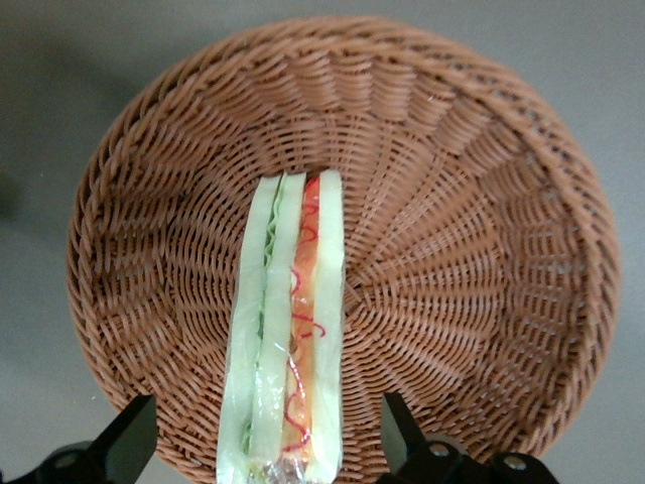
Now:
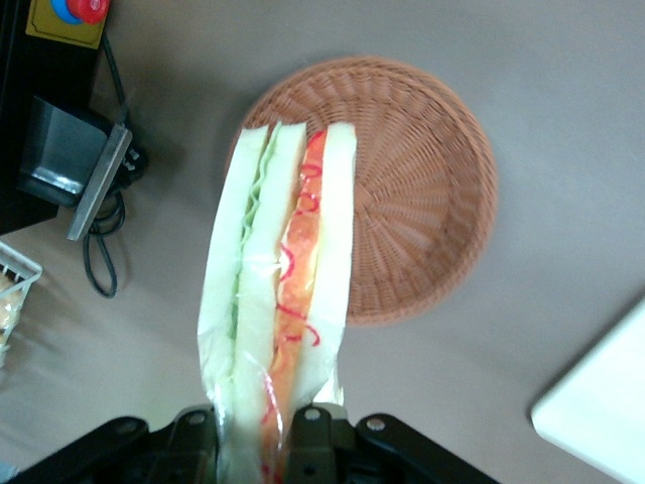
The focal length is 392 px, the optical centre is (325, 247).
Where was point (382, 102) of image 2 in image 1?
[388, 120]
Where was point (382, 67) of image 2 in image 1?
[398, 41]
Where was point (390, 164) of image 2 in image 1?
[395, 237]
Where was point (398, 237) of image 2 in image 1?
[401, 364]
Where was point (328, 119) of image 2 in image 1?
[281, 145]
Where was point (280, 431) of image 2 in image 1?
out of view
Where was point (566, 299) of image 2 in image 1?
out of view
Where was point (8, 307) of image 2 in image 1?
out of view
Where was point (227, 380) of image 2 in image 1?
moved
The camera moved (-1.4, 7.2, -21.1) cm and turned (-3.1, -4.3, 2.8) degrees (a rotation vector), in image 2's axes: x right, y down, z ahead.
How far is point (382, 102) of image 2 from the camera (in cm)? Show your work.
In image 1: (388, 120)
Lens distortion: small
Corrected for the turn = (388, 120) rotated by (3.1, 4.3, -2.8) degrees = (413, 90)
Parallax in x = 413 - 382 = 31 px
Pixels from centre = 413 - 325 = 88 px
Depth = (focal length * move right - pixels from centre * move ahead) / parallax = (392 * (-1.4) - 88 * (-21.1)) / 31 = (-548.8 - (-1856.8)) / 31 = 1308 / 31 = 42.2 cm
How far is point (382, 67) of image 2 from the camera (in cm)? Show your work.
In image 1: (398, 41)
Lens distortion: small
Corrected for the turn = (398, 41) rotated by (3.1, 4.3, -2.8) degrees = (420, 5)
Parallax in y = 5 - 67 = -62 px
Pixels from centre = 5 - 247 = -242 px
Depth = (focal length * move down - pixels from centre * move ahead) / parallax = (392 * 7.2 - (-242) * (-21.1)) / (-62) = (2822.4 - 5106.2) / (-62) = -2283.8 / (-62) = 36.8 cm
